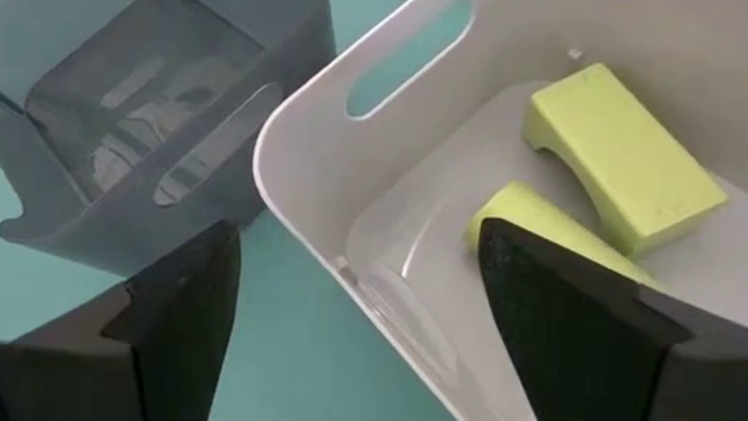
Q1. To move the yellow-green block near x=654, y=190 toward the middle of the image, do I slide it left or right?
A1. left

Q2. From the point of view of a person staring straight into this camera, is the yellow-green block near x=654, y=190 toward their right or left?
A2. left

